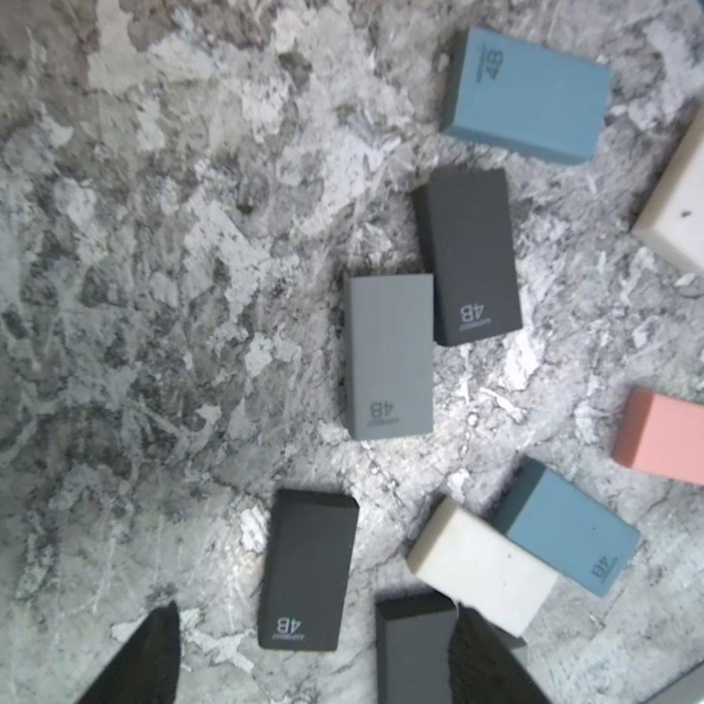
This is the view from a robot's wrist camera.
Q: To switch this shot from landscape to portrait, suppose you rotate it a quarter turn to the right, clockwise. Would the black eraser at <307, 569> then sit above or below the dark grey eraser at <414, 666>?
A) below
B) above
A: B)
Q: If depth keying removed only the more distant of the dark grey eraser at <414, 666> and the black eraser at <307, 569>, would the black eraser at <307, 569> stay in the picture?
A) yes
B) no
A: B)
Q: Rotate the picture so its left edge becomes the top. Is the black eraser at <307, 569> now above or below the dark grey eraser at <414, 666>?
A) below
B) above
A: B)
Q: With a depth crop keeping only points closer than some threshold, which of the dark grey eraser at <414, 666> or the black eraser at <307, 569> could be kept while the other is removed?
A) the black eraser
B) the dark grey eraser
A: B)
